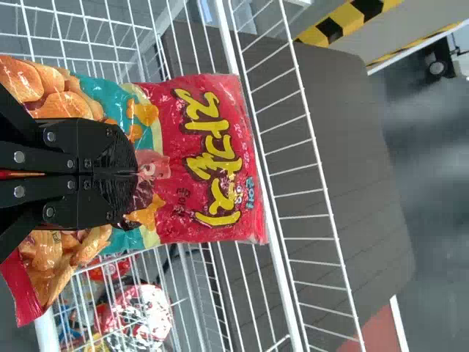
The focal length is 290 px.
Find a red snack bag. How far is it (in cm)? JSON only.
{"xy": [210, 194], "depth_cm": 22.6}
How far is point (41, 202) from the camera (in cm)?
11.6
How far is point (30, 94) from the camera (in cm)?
17.1
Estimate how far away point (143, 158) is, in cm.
20.6
